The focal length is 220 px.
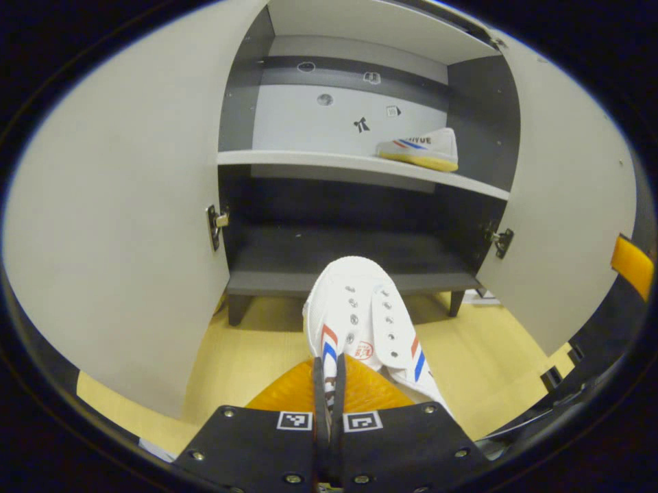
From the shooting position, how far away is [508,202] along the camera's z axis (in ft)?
0.905

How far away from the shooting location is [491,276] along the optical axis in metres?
0.318

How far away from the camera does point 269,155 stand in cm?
21.1

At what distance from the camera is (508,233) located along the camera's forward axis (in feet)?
0.923

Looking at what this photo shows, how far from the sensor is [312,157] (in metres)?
0.216

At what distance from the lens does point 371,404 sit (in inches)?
2.80
